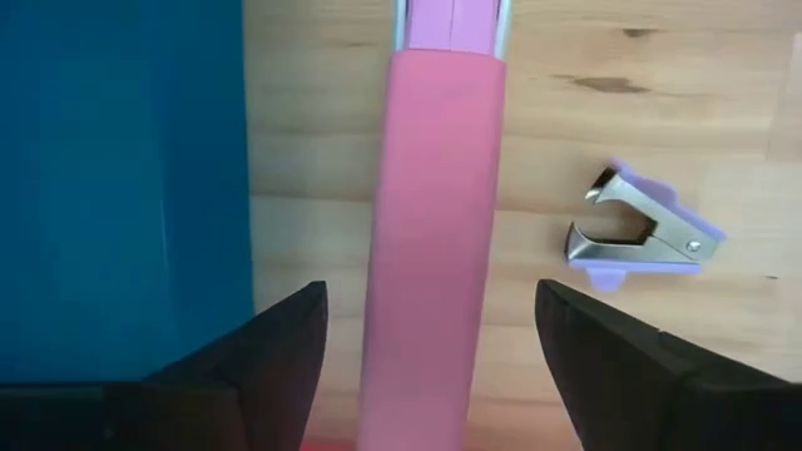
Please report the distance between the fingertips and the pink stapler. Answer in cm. Roughly 2.3 centimeters
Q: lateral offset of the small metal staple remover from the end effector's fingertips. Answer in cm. Right 9.4 centimeters
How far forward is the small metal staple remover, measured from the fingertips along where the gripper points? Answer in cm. Roughly 4.5 centimeters
